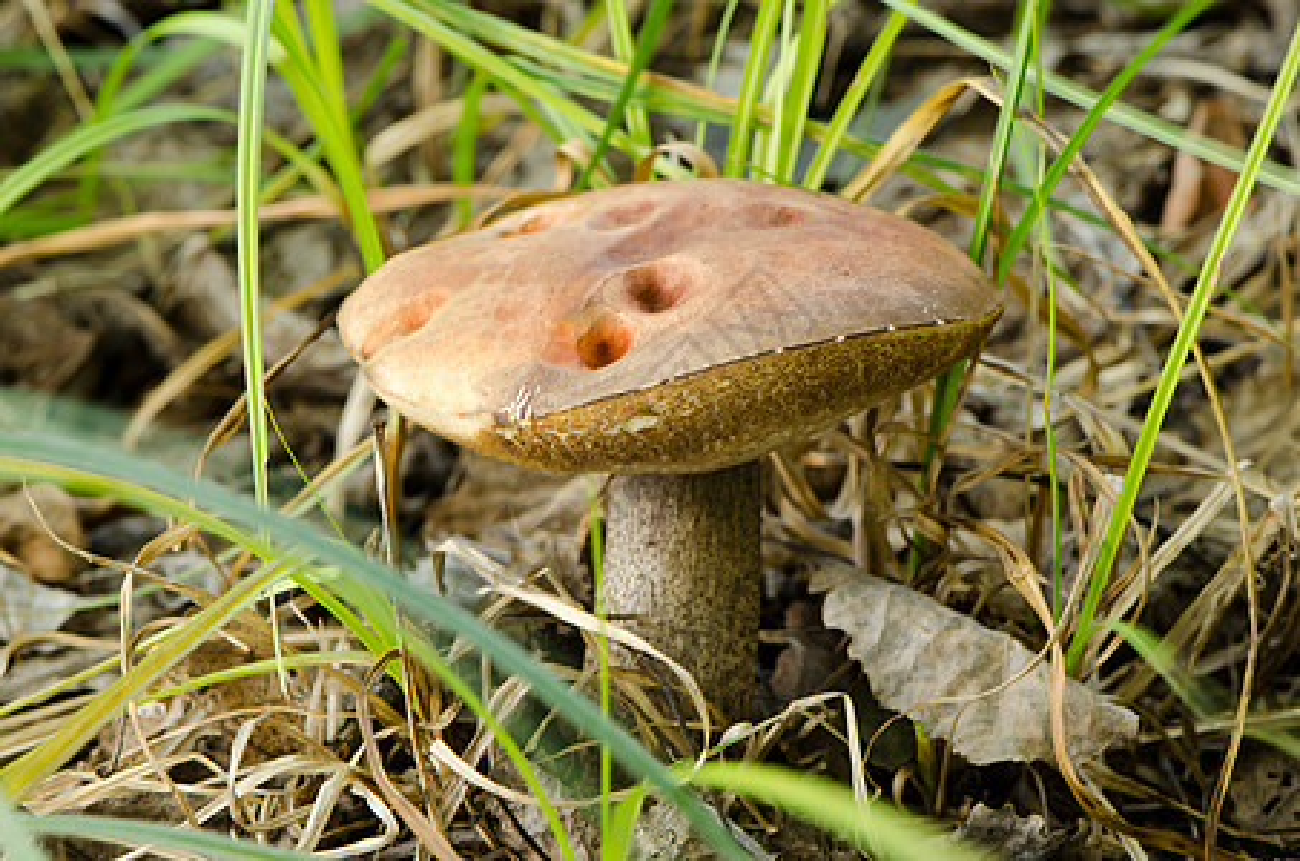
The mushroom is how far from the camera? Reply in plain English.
The distance between the lens and the mushroom is 22.1 centimetres.
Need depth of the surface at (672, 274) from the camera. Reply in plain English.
The surface at (672, 274) has a depth from the camera of 24.0 centimetres.
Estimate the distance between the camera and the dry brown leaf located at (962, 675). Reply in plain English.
From where the picture was taken, the dry brown leaf located at (962, 675) is about 26.7 centimetres away.
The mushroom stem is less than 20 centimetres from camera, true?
Nope.
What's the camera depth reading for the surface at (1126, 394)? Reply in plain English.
The camera is separated from the surface at (1126, 394) by 35.7 centimetres.
